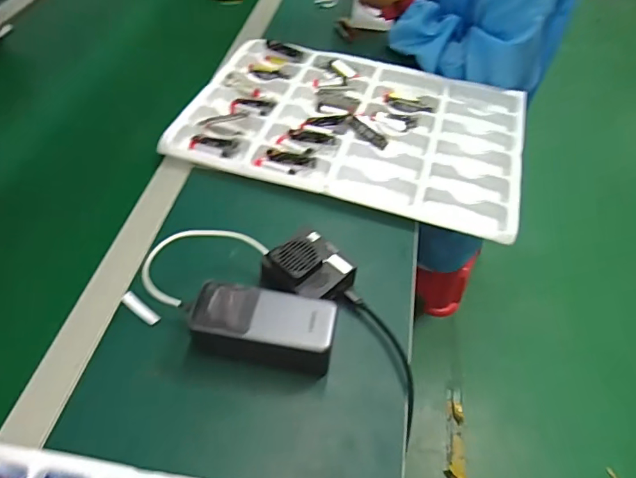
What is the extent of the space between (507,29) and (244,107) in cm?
38.9

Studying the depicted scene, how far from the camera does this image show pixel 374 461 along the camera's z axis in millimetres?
390

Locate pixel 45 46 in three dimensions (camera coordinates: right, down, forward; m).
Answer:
(-0.486, -0.343, 0.835)

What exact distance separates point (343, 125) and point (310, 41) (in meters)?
0.282

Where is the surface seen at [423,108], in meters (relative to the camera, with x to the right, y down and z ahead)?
(0.154, -0.190, 0.684)

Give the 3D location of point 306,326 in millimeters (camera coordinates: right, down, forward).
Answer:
(-11, 78, 417)

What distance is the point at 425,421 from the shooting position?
3.796 feet

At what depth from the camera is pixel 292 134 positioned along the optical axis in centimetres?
64.0

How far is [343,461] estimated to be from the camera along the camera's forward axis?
390 millimetres

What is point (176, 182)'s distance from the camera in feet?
1.911

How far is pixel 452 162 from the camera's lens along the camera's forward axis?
2.082ft

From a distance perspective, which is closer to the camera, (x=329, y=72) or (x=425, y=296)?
(x=329, y=72)

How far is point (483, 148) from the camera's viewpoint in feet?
2.097

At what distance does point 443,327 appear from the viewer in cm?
129.8

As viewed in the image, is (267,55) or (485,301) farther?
(485,301)

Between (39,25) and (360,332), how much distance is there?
0.812 meters

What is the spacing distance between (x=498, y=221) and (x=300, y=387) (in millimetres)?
315

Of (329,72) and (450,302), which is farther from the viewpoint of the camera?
(450,302)

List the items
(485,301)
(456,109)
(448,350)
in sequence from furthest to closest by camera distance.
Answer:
(485,301) → (448,350) → (456,109)

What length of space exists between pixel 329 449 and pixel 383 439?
4.8cm

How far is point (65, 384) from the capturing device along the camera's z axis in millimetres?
425

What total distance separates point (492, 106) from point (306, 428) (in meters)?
0.545

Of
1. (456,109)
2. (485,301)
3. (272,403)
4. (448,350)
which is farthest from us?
(485,301)
